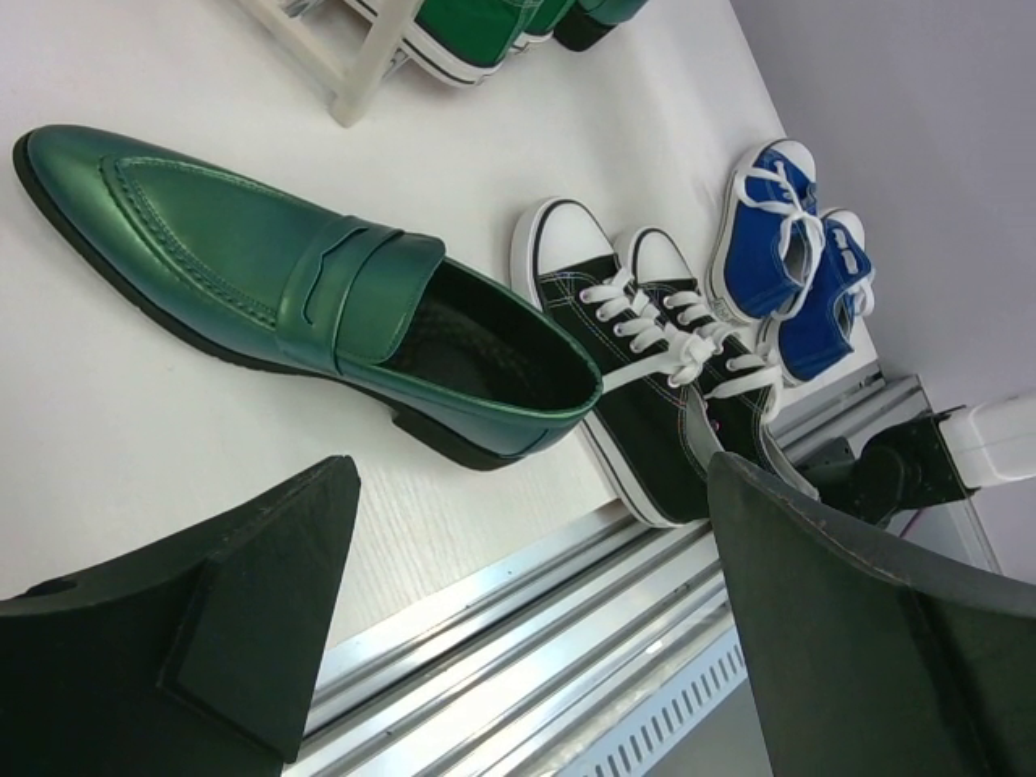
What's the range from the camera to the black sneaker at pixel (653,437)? 42.9 cm
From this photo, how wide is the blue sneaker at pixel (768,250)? 9.0 cm
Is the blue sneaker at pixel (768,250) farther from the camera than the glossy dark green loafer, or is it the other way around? the blue sneaker
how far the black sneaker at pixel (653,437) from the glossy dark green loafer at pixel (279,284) 25.5 cm
